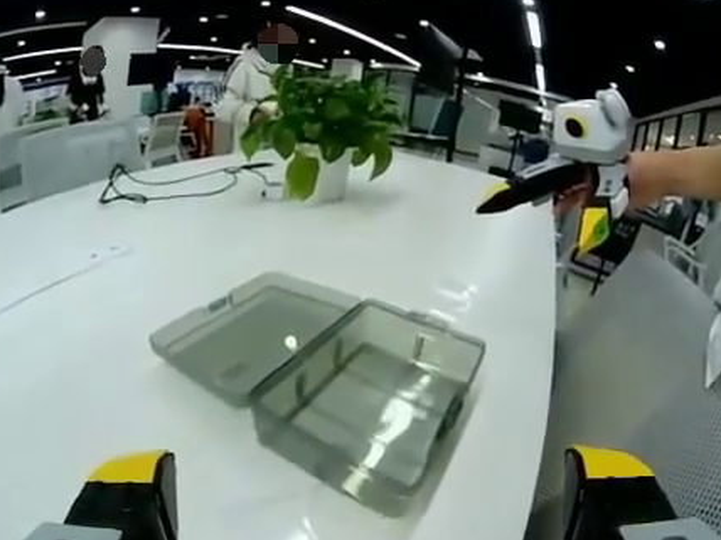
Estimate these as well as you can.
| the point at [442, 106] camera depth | 197.6 centimeters. |
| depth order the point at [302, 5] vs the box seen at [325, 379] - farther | The point at [302, 5]. |
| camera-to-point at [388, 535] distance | 16.5 centimeters. |
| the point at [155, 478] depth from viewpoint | 7.2 centimeters. |
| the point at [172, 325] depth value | 26.9 centimeters. |
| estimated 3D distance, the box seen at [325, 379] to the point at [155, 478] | 21.4 centimeters. |
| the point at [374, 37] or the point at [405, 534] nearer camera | The point at [405, 534]. |
